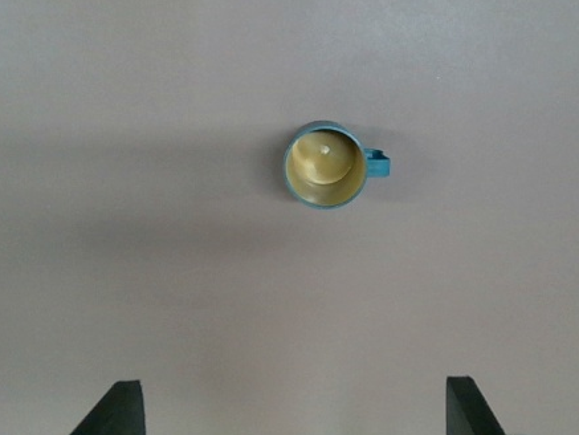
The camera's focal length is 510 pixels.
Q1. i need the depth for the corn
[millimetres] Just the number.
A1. No corn in view.

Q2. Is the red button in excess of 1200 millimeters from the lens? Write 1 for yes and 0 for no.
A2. Red button not found.

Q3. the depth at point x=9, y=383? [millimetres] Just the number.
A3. 691

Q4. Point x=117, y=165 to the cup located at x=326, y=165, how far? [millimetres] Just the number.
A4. 240

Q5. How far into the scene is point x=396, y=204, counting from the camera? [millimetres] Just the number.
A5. 593

